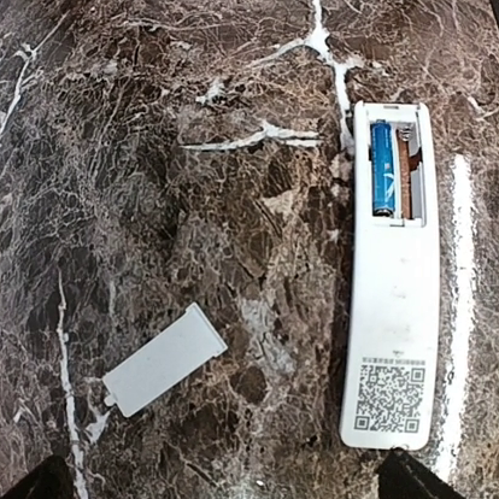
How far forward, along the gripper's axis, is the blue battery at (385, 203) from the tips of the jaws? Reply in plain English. The remaining forward travel before the fingers are even with the blue battery is 9.4 cm.
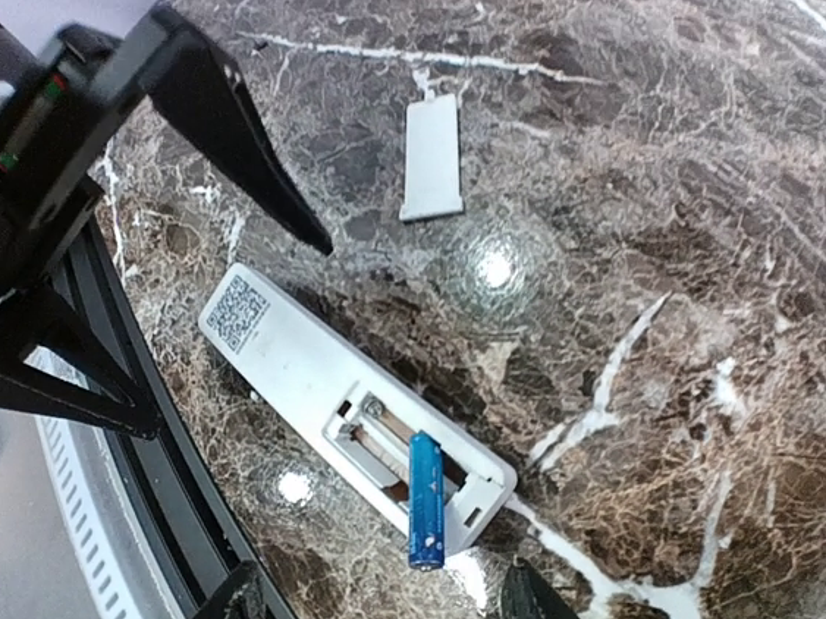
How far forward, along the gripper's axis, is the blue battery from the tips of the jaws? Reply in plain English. The remaining forward travel before the fingers are even with the blue battery is 4.6 cm.
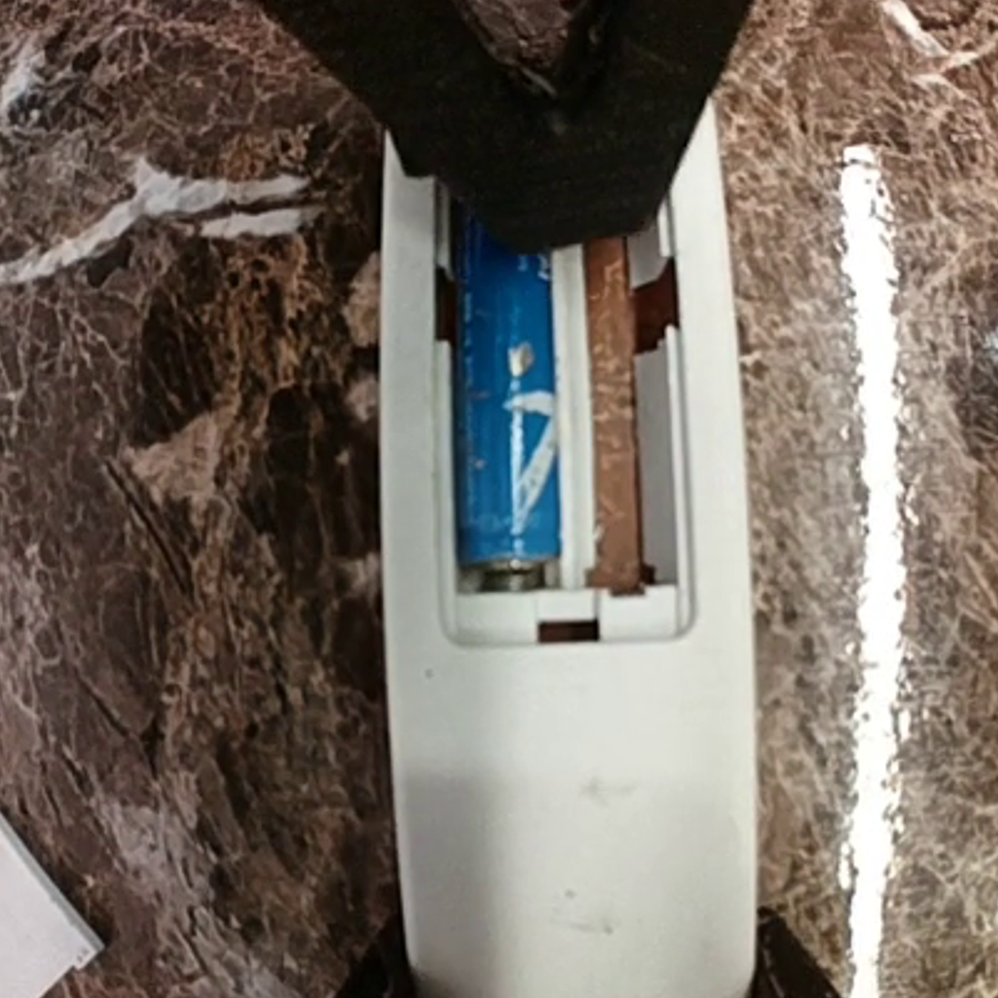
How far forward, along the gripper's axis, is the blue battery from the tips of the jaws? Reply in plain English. The remaining forward travel before the fingers are even with the blue battery is 1.5 cm.
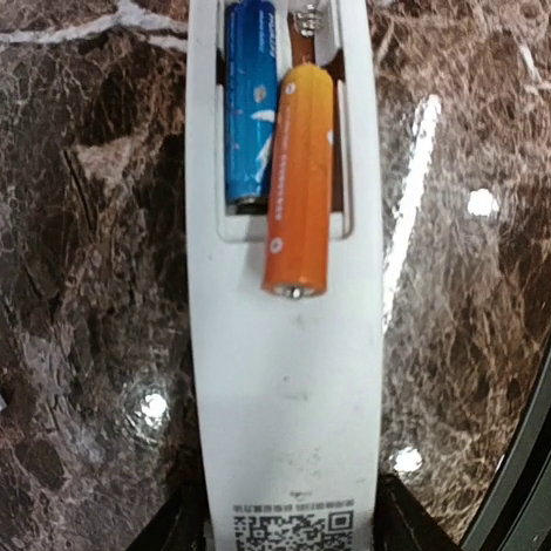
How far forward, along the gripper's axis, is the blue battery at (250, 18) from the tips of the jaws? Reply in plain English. The remaining forward travel before the fingers are even with the blue battery is 1.9 cm.
